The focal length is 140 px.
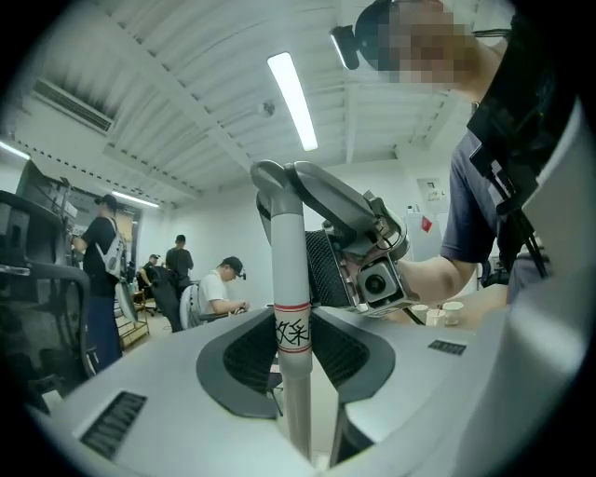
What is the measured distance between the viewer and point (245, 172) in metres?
2.700

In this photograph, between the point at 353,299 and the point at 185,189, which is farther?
the point at 185,189

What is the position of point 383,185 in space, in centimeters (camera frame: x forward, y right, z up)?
(204.7, 148.4, 80.9)

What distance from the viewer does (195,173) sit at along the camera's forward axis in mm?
2468

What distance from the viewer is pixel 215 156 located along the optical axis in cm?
212.7

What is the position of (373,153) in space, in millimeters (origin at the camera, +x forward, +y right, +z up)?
(2201, 1486, 1513)

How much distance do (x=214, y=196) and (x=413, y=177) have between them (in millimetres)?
4027

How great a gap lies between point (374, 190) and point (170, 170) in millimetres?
3909

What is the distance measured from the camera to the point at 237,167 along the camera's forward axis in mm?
2508

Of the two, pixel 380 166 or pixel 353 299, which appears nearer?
pixel 353 299

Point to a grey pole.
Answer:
(288, 270)

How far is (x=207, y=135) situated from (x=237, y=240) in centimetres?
190.1

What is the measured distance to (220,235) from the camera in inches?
110.02

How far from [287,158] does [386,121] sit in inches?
69.28

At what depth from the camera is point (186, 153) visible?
6.158 feet

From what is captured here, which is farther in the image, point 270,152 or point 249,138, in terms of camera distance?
point 270,152

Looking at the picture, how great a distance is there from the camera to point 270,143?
2.014m

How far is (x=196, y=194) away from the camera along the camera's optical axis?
305.8 cm
